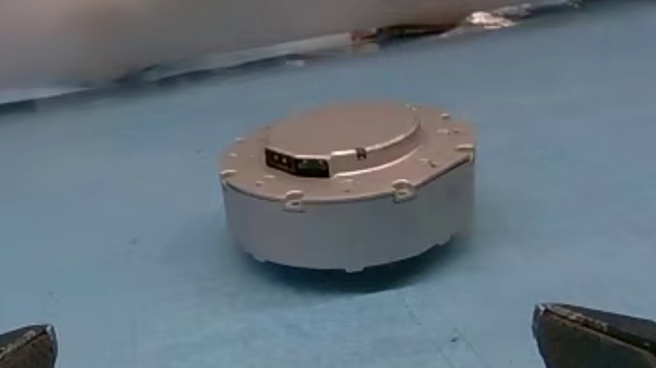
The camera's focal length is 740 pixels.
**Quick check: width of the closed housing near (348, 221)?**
9.2cm

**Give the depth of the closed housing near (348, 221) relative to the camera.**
25.5cm

